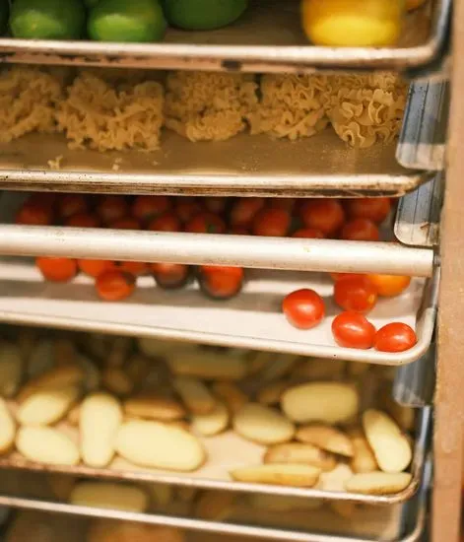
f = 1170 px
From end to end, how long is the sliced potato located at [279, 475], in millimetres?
Approx. 64 millimetres
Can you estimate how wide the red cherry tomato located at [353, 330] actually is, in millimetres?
Approx. 24 millimetres
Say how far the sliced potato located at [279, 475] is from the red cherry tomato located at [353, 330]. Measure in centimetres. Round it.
Approx. 13 centimetres
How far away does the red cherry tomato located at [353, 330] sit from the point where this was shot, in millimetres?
Approx. 791 millimetres
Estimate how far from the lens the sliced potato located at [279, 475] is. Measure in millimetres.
Approx. 845 millimetres
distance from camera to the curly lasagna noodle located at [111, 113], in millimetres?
Approx. 818 millimetres
